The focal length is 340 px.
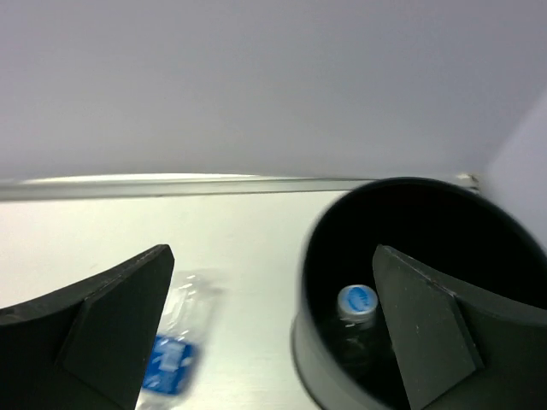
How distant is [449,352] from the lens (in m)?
0.08

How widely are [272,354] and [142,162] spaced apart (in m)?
0.42

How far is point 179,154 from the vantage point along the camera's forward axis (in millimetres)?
627

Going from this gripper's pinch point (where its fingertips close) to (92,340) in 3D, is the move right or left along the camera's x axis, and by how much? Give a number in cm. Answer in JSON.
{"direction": "left", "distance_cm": 4.5}

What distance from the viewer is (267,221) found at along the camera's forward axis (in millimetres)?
616

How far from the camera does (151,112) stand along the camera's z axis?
541 millimetres

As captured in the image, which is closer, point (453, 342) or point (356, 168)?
point (453, 342)

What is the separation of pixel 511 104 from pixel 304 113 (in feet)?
1.06

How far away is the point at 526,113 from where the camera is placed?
536 millimetres

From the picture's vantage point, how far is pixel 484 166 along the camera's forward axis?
25.49 inches

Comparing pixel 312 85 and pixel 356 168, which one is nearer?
pixel 312 85

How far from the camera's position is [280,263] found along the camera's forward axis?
0.57 meters

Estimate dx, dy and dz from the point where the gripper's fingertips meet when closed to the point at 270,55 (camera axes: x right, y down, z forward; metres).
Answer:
(0.000, -0.222, 0.307)

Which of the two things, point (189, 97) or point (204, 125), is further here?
point (204, 125)

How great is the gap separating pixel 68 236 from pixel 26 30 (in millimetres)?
349

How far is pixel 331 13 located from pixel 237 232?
1.222 feet

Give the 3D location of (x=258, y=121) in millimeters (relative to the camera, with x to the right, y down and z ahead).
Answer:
(-20, -136, 559)

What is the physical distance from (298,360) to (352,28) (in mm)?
455

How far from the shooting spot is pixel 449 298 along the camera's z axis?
8.4 centimetres

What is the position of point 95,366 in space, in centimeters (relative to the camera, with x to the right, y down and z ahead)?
(-4.5, 4.2, 8.6)

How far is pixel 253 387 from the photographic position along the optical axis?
470 millimetres

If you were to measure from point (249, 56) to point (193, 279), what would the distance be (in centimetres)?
35.8

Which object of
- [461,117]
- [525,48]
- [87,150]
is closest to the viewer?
[525,48]

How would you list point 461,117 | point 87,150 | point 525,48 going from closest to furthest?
point 525,48 < point 461,117 < point 87,150

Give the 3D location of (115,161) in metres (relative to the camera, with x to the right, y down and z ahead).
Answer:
(-0.297, -0.082, 0.644)

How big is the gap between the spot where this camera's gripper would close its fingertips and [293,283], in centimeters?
41.7

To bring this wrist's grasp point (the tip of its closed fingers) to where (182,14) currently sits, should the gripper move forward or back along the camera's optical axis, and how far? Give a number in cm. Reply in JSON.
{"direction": "forward", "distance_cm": 26.1}
